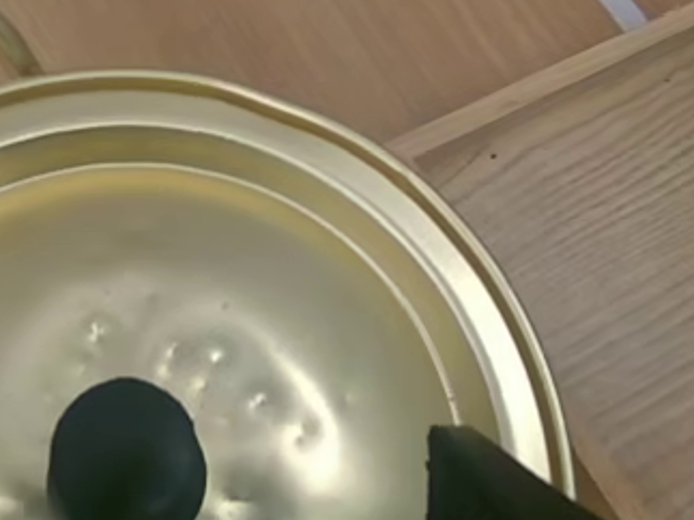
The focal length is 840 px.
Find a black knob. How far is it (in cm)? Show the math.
Location: (127, 465)
Edges: (48, 467), (205, 467)
Span in pixels = 205 − 48 = 157 px
Real span ≈ 2.4 cm
Distance = focal length × real span ÷ span in pixels = 840 × 2.4 ÷ 157 = 12.8 cm
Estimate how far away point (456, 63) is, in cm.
28.9
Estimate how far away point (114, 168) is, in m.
0.178
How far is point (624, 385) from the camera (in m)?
0.244
